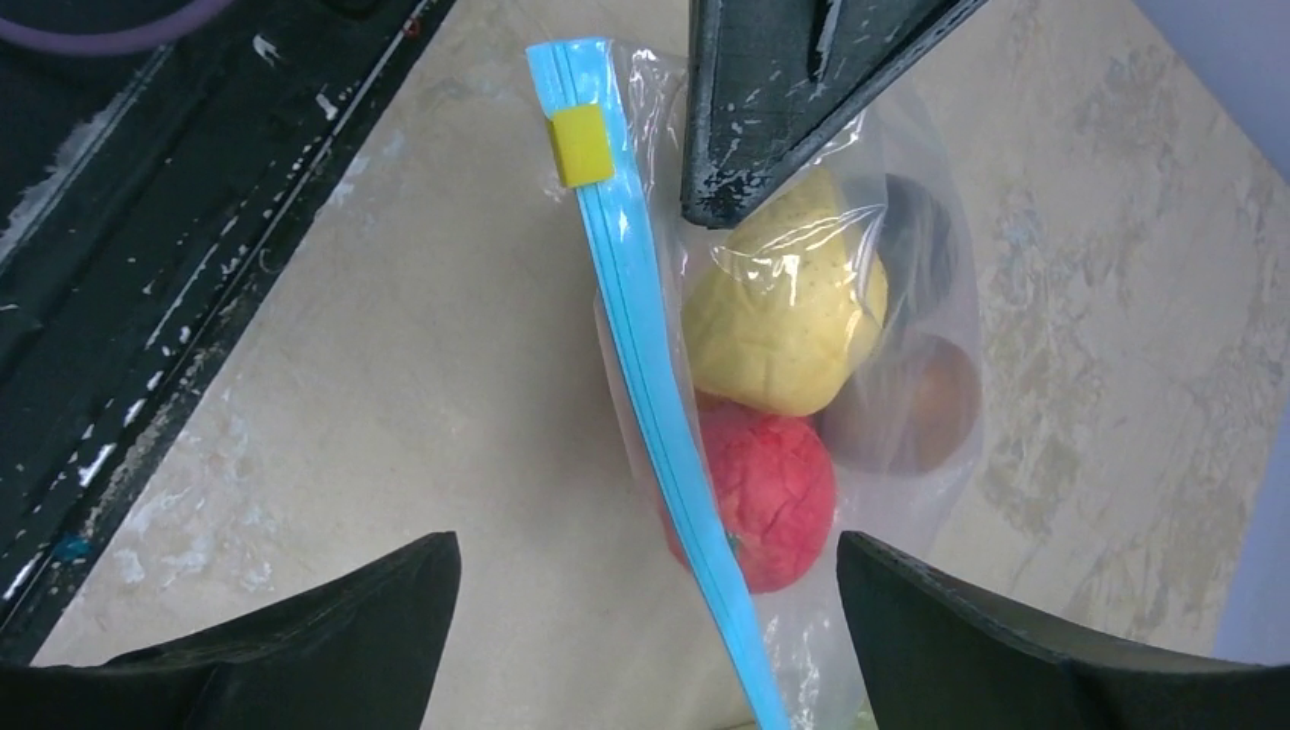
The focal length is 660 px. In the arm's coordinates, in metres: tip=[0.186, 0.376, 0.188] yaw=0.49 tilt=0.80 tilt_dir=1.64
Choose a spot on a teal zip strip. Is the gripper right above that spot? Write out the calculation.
Teal zip strip: at (571, 64)
Spot straight below the gripper: (497, 443)
Error right in the image ≈ -0.022 m (as if seen from straight overhead; perspective puts the point's pixel right of the landing spot)
Error up in the image ≈ 0.093 m
Image right, in the arm's axes = (cos(yaw), sin(yaw)) = (cos(0.49), sin(0.49)) = (0.882, 0.471)
Image up, in the arm's axes = (-sin(yaw), cos(yaw)) = (-0.471, 0.882)
Move = error right × image right + error up × image up = -0.022 × (0.882, 0.471) + 0.093 × (-0.471, 0.882) = (-0.063, 0.072) m
Goal = tip + move = (0.186, 0.376) + (-0.063, 0.072) = (0.123, 0.448) m
Distance to move = √((-0.063)² + 0.072²) = 0.096 m
Lined up (within 0.02 m)? 0.096 ≥ 0.02, so no
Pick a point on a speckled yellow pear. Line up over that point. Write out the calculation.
Speckled yellow pear: at (781, 327)
Spot straight below the gripper: (497, 443)
Error right in the image ≈ 0.055 m
Error up in the image ≈ 0.049 m
Image right, in the arm's axes = (cos(yaw), sin(yaw)) = (cos(0.49), sin(0.49)) = (0.882, 0.471)
Image up, in the arm's axes = (-sin(yaw), cos(yaw)) = (-0.471, 0.882)
Move = error right × image right + error up × image up = 0.055 × (0.882, 0.471) + 0.049 × (-0.471, 0.882) = (0.025, 0.069) m
Goal = tip + move = (0.186, 0.376) + (0.025, 0.069) = (0.211, 0.445) m
Distance to move = √(0.025² + 0.069²) = 0.073 m
Lined up already (within 0.02 m)? 0.073 ≥ 0.02, so no
